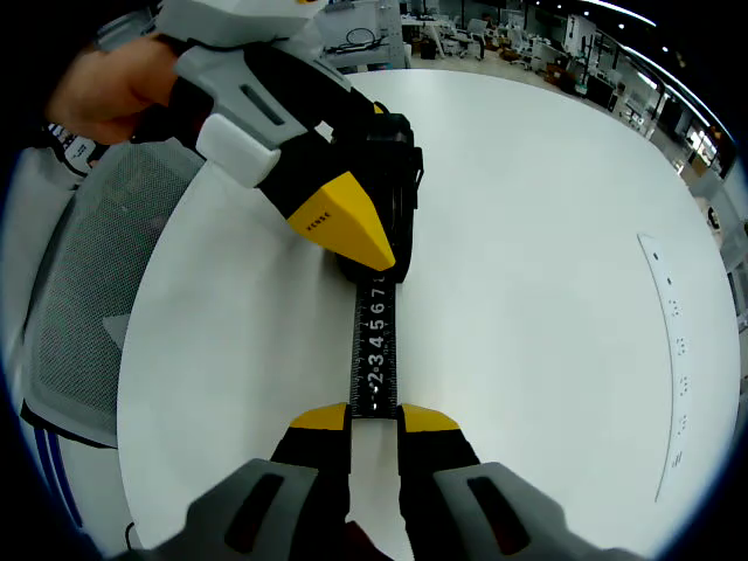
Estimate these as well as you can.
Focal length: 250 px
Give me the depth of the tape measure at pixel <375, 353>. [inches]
4.7 in.
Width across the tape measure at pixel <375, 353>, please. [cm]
2.1 cm.
